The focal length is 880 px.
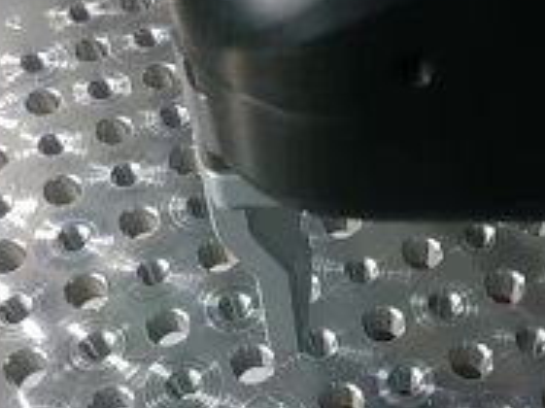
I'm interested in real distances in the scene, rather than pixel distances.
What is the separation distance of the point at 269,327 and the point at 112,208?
5.6 cm

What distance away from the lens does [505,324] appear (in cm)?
18.1

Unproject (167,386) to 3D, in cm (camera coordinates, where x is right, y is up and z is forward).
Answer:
(-2.1, -3.7, 18.1)

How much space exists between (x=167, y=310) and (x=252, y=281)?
0.061ft

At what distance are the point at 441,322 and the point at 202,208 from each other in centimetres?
6.1

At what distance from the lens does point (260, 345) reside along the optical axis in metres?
0.18

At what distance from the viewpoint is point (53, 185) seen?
0.21 metres

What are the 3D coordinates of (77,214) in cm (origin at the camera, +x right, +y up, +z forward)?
(-4.3, -0.3, 20.8)

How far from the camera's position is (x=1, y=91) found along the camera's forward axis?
0.23 metres

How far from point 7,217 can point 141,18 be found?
2.66 inches

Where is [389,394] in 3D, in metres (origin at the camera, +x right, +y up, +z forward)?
(0.023, -0.038, 0.175)

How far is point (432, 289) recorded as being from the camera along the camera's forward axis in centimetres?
18.8

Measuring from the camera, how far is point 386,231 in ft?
0.65

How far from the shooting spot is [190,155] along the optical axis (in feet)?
0.72

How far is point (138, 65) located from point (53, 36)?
0.03m

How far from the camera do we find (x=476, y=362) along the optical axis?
178 mm

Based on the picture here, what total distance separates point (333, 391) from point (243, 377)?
0.02 metres

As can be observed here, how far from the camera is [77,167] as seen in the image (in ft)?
0.71
